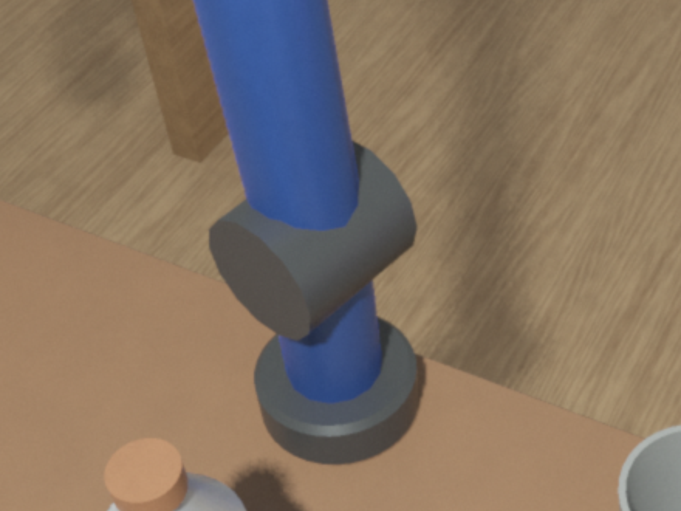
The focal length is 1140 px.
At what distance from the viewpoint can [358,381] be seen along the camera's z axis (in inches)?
24.21

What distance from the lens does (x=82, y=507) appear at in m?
0.631

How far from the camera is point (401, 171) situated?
1.992 metres

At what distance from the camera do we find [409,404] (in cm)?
63.1
